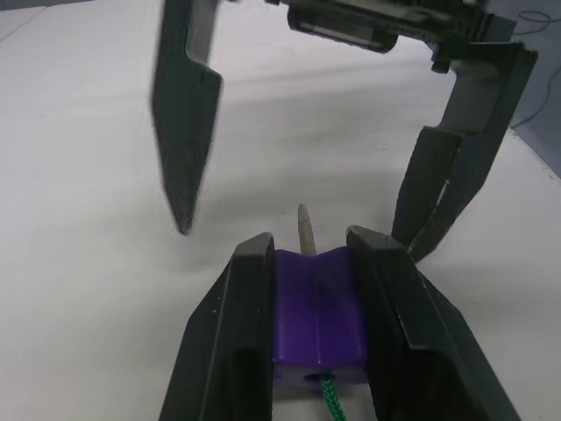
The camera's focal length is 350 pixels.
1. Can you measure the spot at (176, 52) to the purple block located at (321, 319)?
0.076 m.
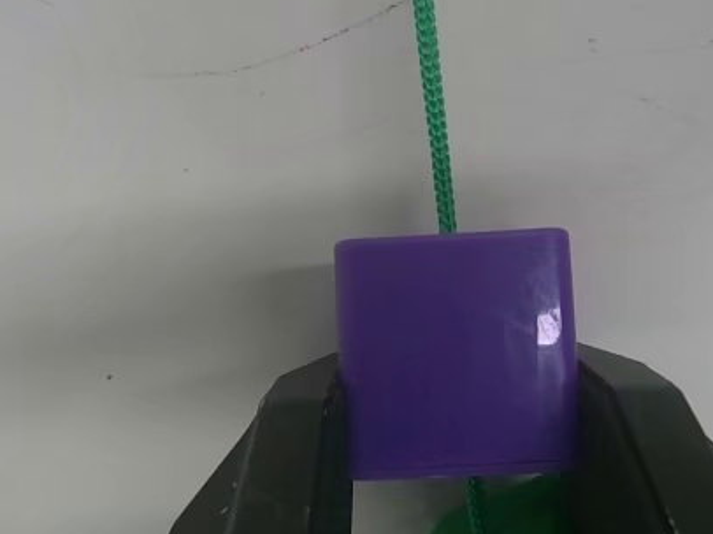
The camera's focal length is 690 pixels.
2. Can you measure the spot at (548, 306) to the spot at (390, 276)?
0.019 m.
